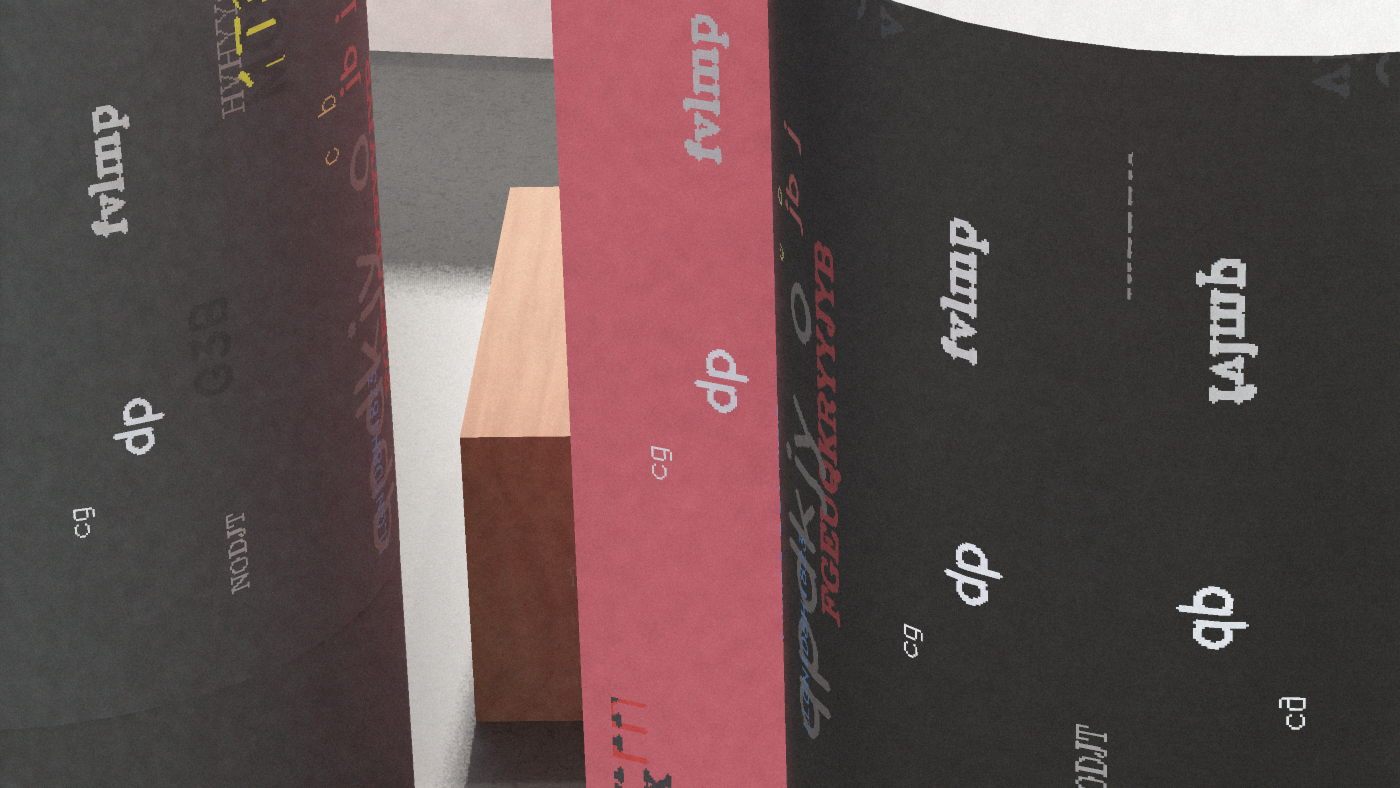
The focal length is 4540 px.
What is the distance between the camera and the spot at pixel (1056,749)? 390 mm
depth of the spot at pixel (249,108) 492 mm
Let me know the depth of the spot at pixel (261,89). 493 mm
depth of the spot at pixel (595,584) 518 mm
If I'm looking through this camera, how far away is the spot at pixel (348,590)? 526 mm
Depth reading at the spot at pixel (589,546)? 516 mm
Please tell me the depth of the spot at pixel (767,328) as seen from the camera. 493 mm
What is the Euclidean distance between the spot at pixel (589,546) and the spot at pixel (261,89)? 66 mm
